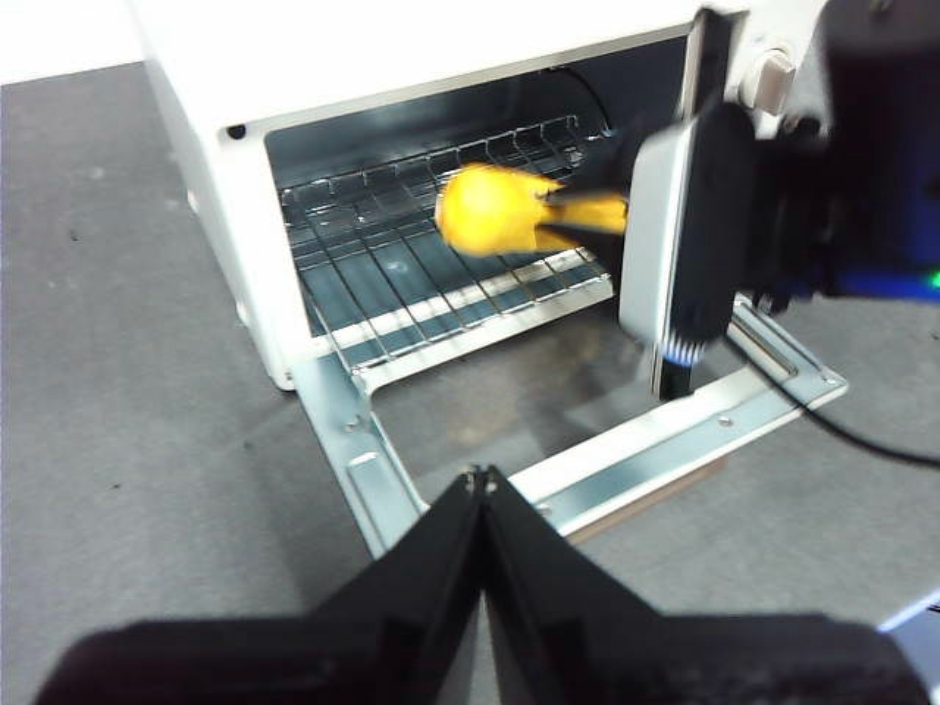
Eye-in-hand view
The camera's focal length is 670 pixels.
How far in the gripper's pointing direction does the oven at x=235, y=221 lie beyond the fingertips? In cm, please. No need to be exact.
It's 19 cm.
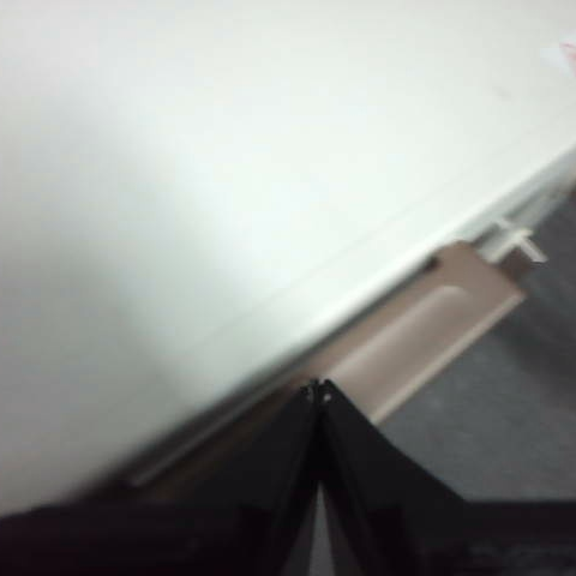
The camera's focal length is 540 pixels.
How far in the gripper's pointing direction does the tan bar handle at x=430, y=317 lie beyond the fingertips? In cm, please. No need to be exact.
It's 4 cm.
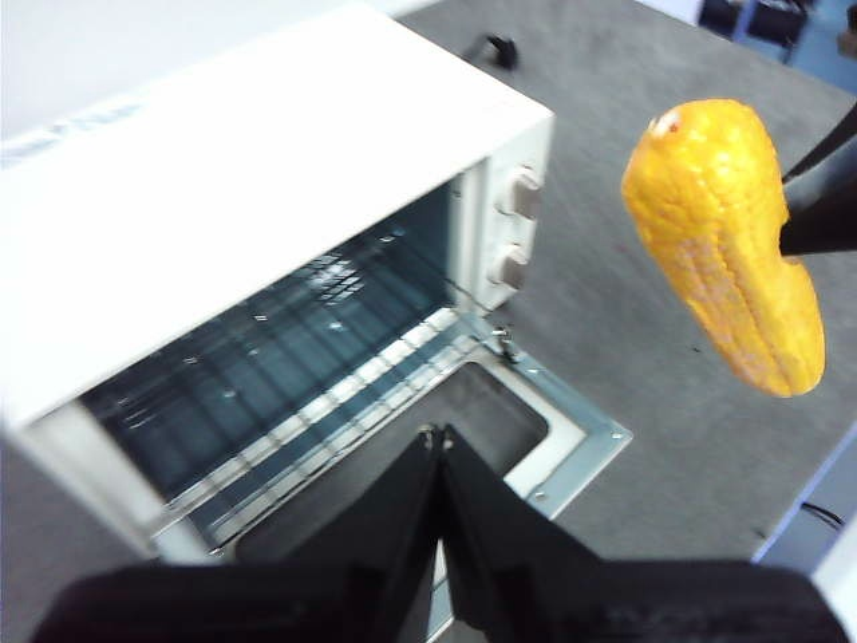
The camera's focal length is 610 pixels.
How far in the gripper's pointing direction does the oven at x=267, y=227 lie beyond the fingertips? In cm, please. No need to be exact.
It's 23 cm.
